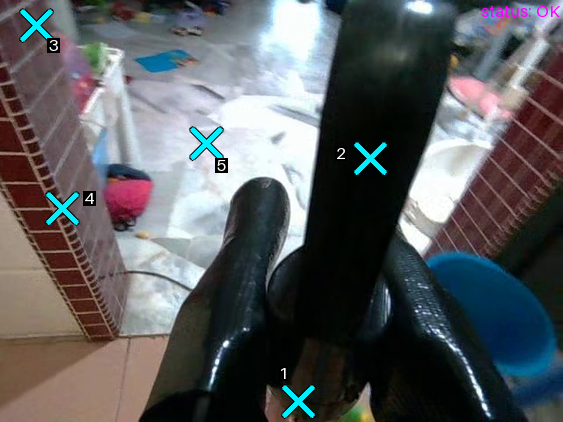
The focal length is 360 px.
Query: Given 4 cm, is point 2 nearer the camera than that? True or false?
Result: false
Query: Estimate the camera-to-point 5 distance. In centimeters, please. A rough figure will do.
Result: about 139 cm
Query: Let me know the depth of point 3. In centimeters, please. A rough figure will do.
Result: about 46 cm
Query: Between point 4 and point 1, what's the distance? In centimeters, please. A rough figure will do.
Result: about 57 cm
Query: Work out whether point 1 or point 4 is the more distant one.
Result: point 4
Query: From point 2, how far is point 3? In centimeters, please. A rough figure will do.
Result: about 57 cm
